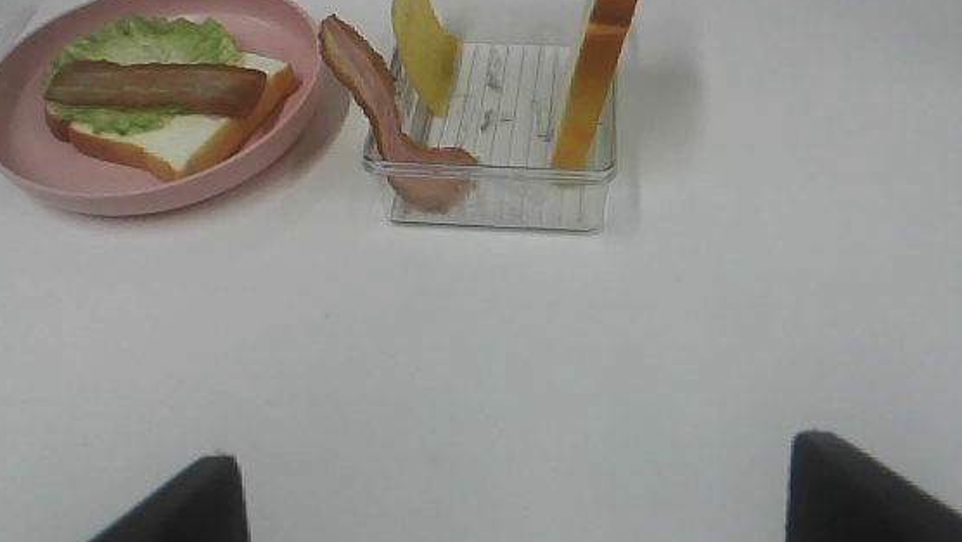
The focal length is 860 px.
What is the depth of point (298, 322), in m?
0.441
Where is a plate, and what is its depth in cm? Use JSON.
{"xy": [269, 25], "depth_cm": 58.3}
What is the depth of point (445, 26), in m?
0.584
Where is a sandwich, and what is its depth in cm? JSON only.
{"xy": [156, 94], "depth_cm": 51.2}
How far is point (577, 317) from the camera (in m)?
0.438
